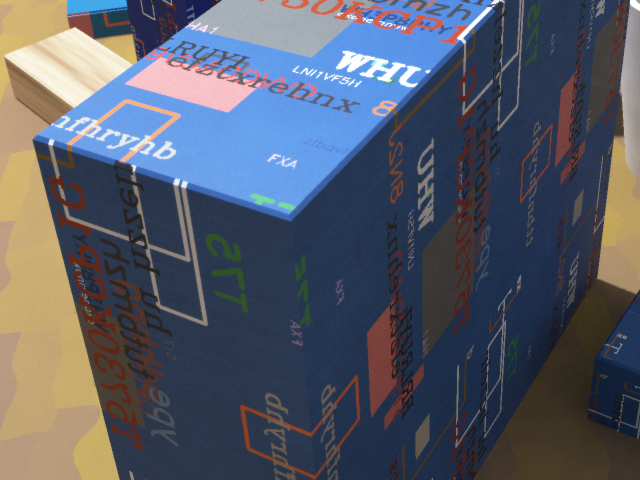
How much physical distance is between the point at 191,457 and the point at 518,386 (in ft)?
0.454

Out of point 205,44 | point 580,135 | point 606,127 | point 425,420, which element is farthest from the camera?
point 606,127

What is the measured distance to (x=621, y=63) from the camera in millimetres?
361

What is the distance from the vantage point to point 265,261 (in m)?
0.206

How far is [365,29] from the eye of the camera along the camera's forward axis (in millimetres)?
248

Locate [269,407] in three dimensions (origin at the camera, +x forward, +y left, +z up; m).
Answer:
(0.231, 0.010, -0.034)

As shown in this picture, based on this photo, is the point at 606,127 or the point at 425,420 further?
the point at 606,127

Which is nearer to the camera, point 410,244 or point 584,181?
point 410,244

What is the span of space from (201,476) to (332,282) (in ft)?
0.232

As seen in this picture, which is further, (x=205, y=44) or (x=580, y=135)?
(x=580, y=135)

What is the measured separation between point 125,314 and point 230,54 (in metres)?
0.060

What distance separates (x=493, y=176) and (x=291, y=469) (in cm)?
9.2

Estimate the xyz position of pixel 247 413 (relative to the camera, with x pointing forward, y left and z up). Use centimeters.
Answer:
(23.7, 1.5, -3.6)

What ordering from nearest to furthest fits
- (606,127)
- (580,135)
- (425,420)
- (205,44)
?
(205,44) → (425,420) → (580,135) → (606,127)

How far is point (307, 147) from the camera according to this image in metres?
0.212

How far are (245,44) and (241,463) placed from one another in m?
0.092

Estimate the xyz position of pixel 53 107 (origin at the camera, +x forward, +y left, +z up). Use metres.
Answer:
(0.512, 0.120, 0.060)

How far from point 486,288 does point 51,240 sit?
0.708 ft

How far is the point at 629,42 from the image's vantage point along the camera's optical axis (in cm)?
42.7

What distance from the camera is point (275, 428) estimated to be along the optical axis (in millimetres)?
235

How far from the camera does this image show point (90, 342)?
25.4cm

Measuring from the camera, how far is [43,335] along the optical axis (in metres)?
0.411

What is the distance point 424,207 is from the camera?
0.248m
